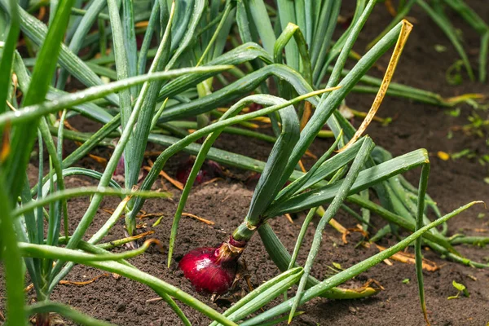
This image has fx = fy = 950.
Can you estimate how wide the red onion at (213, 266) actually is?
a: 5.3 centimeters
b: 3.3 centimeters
a
